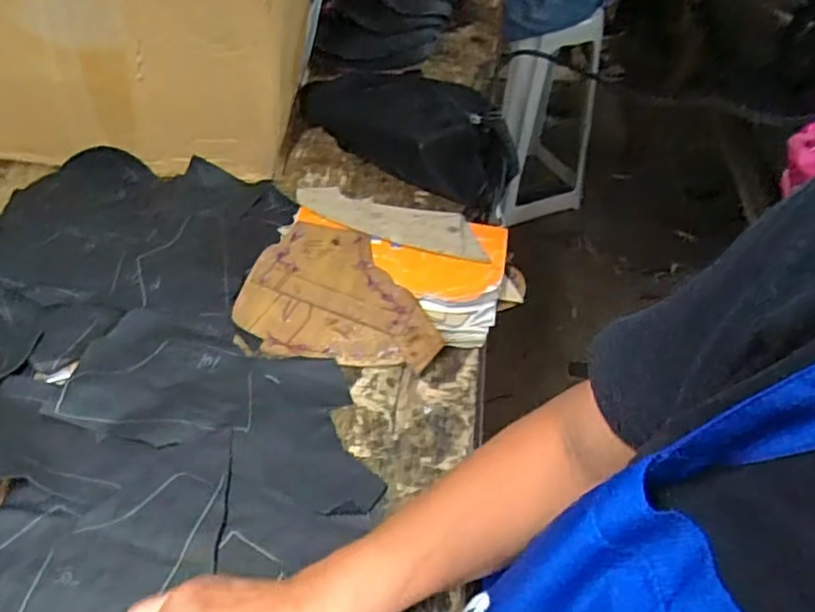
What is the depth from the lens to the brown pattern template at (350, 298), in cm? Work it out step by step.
Edge pixels: (232, 309), (443, 341)
True size across the view ≈ 19.1 cm
Size in pixels = √((443 − 232)² + (341 − 309)²) = 213 px
Focal length ≈ 650 px
Depth = focal length × true size ÷ size in pixels = 650 × 19.1 ÷ 213 = 58.3 cm
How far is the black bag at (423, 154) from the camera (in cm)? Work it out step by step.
Edge pixels: (305, 85), (505, 192)
True size across the view ≈ 26.5 cm
Size in pixels = √((505 − 305)² + (192 − 85)²) = 227 px
Depth = focal length × true size ÷ size in pixels = 650 × 26.5 ÷ 227 = 75.9 cm
